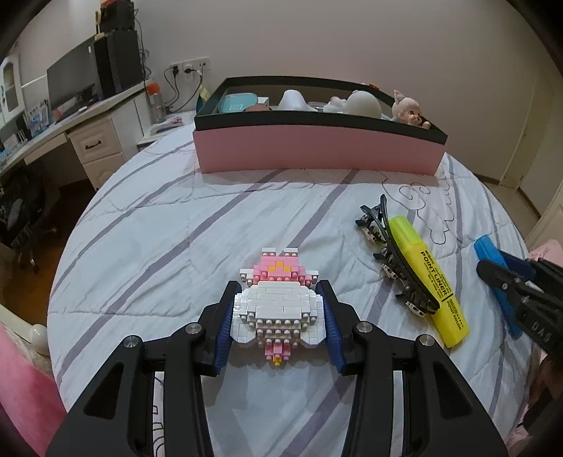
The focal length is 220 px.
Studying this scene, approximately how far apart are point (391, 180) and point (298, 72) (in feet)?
3.985

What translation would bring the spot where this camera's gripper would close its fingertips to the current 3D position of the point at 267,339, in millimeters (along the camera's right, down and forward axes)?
(-4, 13, -43)

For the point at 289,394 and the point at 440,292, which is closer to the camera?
the point at 289,394

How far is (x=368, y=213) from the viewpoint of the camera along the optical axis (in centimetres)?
14.9

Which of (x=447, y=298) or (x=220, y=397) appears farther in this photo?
(x=447, y=298)

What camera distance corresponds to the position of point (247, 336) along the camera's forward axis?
0.284ft

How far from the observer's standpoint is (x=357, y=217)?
0.524ft

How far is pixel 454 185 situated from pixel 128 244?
1.146ft

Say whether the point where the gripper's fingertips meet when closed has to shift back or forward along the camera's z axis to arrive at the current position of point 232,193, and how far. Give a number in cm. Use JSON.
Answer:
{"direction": "forward", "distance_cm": 4.4}

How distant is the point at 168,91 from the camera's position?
0.996m

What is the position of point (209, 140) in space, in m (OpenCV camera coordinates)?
(-0.059, -0.081, 0.175)

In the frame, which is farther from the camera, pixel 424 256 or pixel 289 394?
pixel 424 256

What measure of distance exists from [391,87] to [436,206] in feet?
4.778

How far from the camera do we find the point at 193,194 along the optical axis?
0.569 feet

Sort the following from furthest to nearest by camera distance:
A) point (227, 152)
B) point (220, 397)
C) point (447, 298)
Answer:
1. point (227, 152)
2. point (447, 298)
3. point (220, 397)

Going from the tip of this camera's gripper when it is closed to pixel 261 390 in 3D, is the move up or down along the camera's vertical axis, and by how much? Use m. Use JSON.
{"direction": "down", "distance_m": 0.040}

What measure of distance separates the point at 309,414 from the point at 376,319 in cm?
6.3

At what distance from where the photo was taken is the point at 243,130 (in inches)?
6.76

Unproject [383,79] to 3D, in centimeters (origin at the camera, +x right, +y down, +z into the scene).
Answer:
(71.2, -100.6, 104.1)

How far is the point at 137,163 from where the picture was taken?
0.210 m

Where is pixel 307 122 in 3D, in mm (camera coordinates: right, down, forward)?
(28, -94, 170)

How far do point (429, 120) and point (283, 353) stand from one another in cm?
192.8

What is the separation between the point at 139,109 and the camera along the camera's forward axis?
85.3cm

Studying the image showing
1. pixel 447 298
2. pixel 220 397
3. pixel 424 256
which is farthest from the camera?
pixel 424 256

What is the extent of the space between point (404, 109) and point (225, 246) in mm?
252

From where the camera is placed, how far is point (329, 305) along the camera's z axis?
3.59 inches

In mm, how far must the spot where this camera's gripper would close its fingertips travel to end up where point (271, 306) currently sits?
41
